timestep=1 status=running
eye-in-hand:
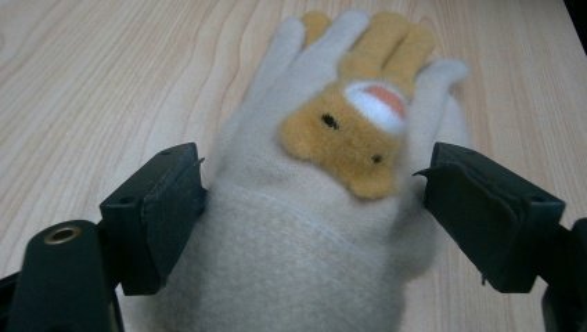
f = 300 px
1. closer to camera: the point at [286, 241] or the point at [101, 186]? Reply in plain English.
The point at [286, 241] and the point at [101, 186] differ in depth, and the closer of them is the point at [286, 241].
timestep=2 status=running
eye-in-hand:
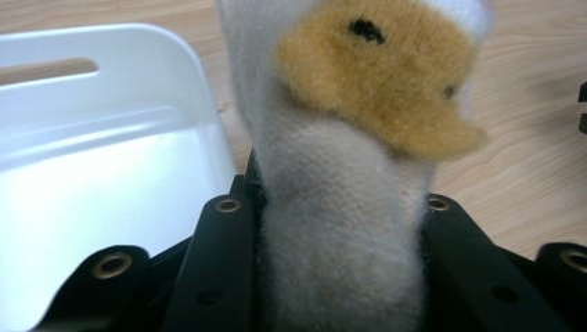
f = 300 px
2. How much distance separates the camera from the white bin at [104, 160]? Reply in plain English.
The white bin at [104, 160] has a depth from the camera of 24.1 centimetres.
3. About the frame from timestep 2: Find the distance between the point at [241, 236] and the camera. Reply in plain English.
The range from the camera to the point at [241, 236] is 6.8 centimetres.
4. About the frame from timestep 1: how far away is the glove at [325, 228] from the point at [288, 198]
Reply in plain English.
Taking depth into account, the point at [288, 198] and the glove at [325, 228] are 1.4 centimetres apart.
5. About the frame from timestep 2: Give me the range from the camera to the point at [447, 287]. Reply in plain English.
The point at [447, 287] sits 5.7 centimetres from the camera.
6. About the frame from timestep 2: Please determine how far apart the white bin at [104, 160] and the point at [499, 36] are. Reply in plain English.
The distance separating the white bin at [104, 160] and the point at [499, 36] is roughly 44.4 centimetres.
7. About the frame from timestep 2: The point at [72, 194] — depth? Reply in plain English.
The point at [72, 194] sits 23.1 centimetres from the camera.
